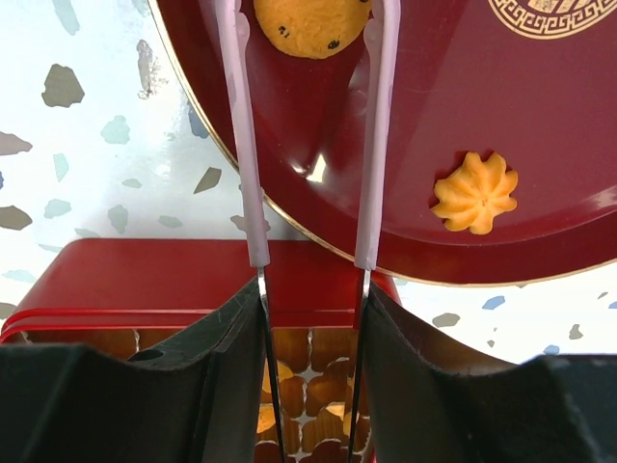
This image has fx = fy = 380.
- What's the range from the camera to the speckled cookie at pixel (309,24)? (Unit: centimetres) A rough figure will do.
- 14 cm
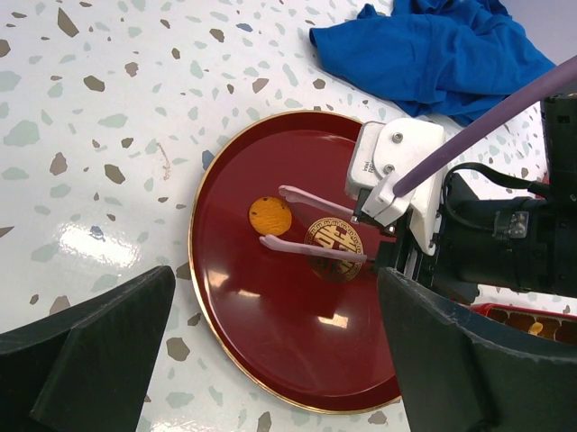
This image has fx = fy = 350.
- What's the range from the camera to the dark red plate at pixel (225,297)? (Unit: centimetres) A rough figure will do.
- 31 cm
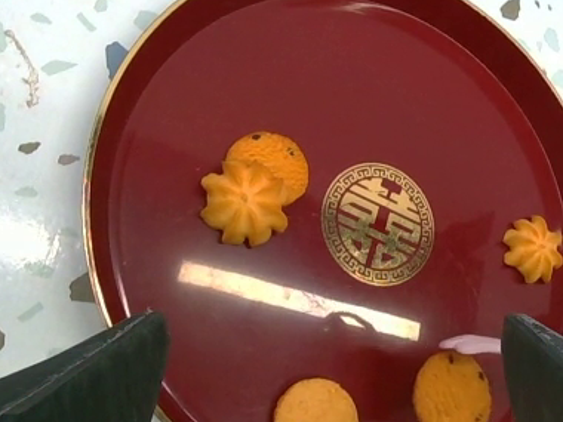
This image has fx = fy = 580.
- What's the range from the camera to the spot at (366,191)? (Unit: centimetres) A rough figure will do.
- 32 cm
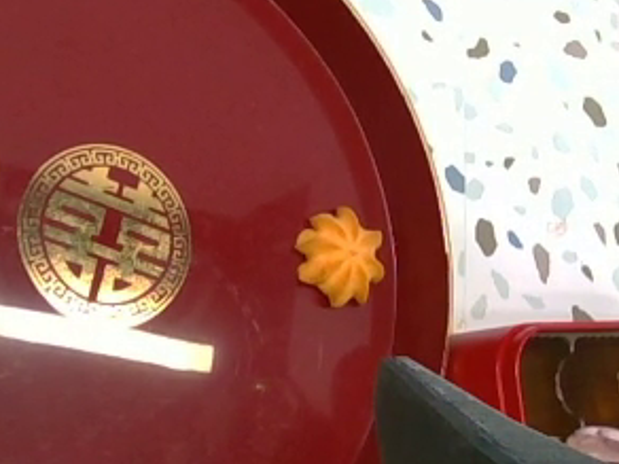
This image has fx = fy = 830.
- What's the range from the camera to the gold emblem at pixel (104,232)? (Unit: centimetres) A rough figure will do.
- 30 cm
